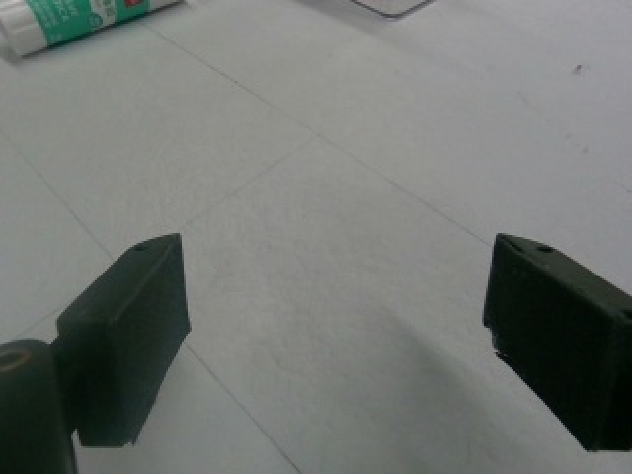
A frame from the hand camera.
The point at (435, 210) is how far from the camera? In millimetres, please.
Close to 157 mm.

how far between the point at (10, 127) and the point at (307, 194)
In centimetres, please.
My estimate is 13.1 cm.

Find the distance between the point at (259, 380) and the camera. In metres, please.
About 0.118 m from the camera.

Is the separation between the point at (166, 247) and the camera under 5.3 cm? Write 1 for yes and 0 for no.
0

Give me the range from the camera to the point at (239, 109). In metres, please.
It's 0.187 m away.

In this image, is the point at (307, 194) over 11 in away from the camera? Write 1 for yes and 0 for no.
0

